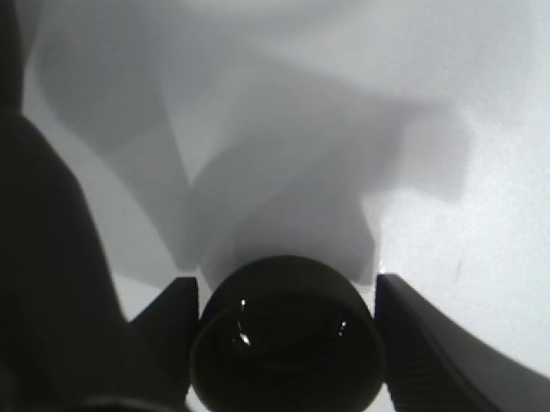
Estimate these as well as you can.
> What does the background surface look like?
A plain, pale grey-white surface with shadows
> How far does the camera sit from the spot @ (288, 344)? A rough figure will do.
15 centimetres.
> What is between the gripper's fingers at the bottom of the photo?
A dark, glossy, rounded object
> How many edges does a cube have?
Twelve
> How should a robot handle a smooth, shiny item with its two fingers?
Grip it evenly from both sides with gentle, steady pressure so it doesn't slip.
